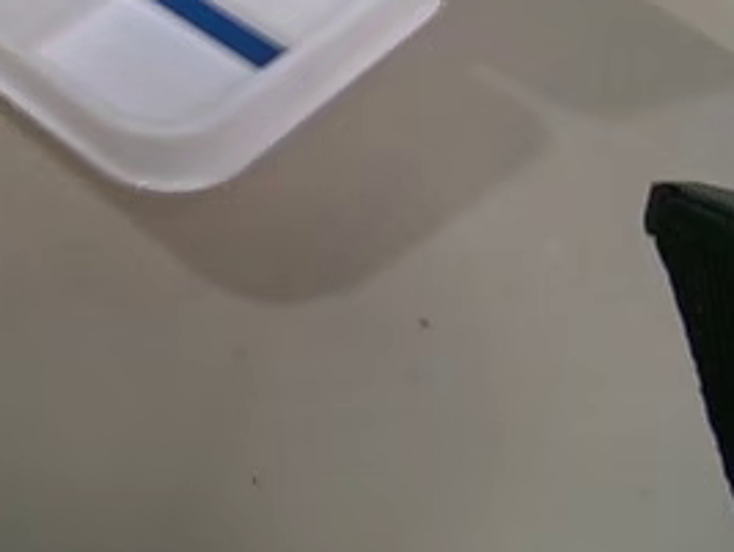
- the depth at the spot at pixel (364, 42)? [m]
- 0.257 m
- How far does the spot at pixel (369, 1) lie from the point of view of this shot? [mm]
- 248 mm
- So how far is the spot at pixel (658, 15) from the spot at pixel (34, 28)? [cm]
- 17.4 cm
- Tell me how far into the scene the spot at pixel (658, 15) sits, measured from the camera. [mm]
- 314 mm
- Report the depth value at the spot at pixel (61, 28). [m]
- 0.264 m
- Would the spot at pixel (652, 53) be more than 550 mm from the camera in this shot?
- No
